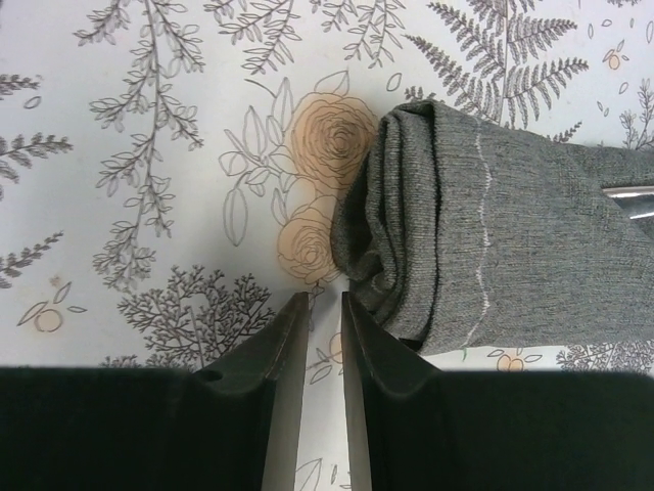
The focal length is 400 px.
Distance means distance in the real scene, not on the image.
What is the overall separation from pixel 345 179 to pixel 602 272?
0.376ft

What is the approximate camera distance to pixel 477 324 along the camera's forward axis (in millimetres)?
145

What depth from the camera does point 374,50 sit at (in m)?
0.16

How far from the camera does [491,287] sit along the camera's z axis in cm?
14.2

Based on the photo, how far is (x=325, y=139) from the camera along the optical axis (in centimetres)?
15.4

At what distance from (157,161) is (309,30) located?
0.07m

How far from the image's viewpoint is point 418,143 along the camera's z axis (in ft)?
0.41

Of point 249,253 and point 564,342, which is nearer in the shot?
point 249,253

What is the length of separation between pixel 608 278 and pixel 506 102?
8.9 cm

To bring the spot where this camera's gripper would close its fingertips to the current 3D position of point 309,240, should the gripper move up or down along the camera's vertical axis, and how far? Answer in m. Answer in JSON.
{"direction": "up", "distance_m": 0.023}

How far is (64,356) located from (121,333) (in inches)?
0.70

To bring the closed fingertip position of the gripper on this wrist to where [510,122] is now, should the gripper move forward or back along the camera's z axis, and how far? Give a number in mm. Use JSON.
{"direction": "forward", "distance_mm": 34}

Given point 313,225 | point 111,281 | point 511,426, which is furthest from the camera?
point 313,225

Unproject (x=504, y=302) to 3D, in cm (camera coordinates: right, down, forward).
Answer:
(6.5, 1.9, 14.7)

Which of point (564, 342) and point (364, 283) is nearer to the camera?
point (364, 283)

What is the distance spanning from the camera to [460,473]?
0.03 m

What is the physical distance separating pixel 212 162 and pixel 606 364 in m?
0.22

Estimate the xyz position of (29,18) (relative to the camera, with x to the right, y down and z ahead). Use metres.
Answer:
(-0.091, -0.070, 0.121)

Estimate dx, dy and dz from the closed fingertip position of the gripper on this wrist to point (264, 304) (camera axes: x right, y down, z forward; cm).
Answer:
(-2.2, 0.1, 0.0)

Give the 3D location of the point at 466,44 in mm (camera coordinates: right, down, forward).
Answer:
(60, -89, 173)

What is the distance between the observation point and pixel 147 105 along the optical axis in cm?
13.3

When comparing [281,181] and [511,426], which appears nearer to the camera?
[511,426]

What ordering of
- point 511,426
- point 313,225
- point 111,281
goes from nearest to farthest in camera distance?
point 511,426, point 111,281, point 313,225

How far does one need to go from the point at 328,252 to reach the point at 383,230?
0.03 metres

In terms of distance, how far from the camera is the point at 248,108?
0.472ft

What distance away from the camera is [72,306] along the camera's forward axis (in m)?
0.13

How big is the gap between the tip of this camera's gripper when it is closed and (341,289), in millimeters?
13
